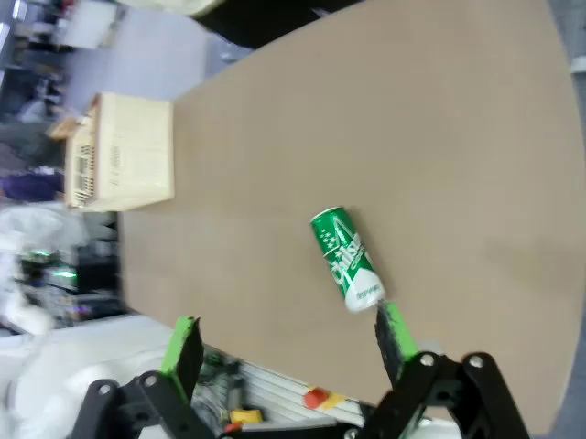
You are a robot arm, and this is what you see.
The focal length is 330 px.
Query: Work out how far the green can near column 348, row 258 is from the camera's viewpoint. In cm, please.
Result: 40.3 centimeters.
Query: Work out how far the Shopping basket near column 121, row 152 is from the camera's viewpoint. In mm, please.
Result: 662 millimeters.
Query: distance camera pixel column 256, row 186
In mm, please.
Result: 576 millimeters.
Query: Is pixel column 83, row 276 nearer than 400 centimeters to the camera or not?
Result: Yes.
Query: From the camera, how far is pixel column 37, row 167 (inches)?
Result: 54.8 inches.
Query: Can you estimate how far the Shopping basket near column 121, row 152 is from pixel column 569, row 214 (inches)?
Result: 31.7 inches.
